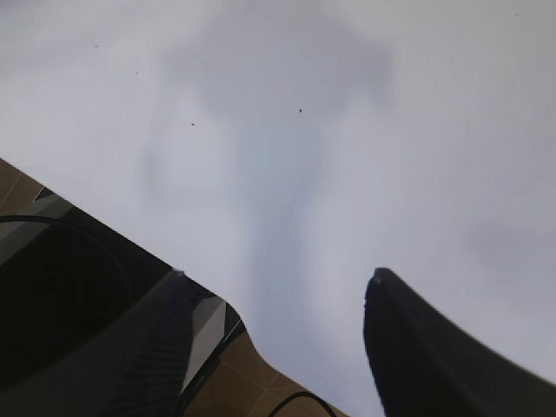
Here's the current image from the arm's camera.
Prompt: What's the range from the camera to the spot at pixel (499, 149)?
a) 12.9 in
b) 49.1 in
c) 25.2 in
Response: a) 12.9 in

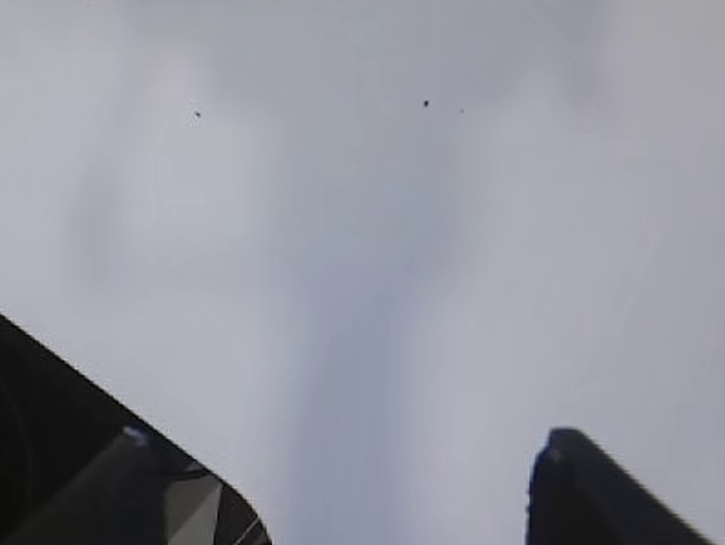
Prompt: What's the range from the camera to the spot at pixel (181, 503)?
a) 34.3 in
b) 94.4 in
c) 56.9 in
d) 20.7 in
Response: a) 34.3 in

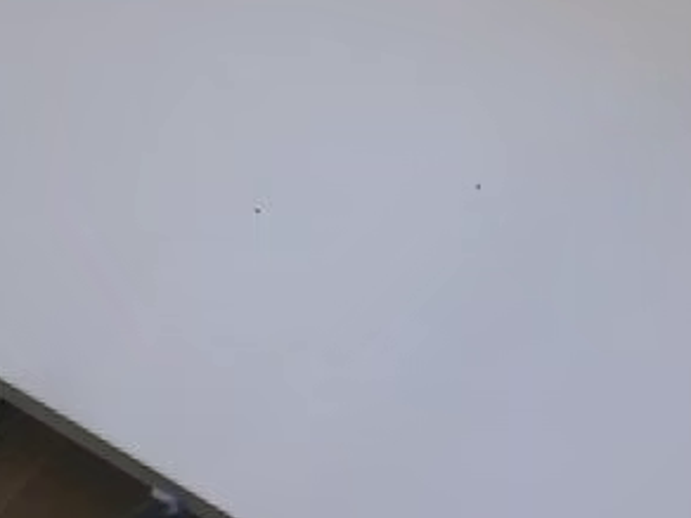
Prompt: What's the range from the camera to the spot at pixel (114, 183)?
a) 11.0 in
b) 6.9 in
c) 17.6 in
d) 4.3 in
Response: c) 17.6 in

